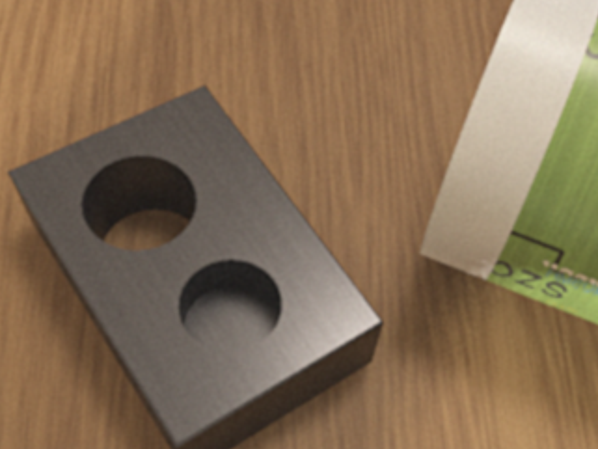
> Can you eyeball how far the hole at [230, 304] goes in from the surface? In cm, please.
1 centimeter
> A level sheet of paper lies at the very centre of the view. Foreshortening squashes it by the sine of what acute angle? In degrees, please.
59°
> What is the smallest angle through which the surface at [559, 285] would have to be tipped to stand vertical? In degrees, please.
3°
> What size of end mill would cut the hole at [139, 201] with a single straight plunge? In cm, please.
2 centimeters
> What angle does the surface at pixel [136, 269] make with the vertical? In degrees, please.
90°
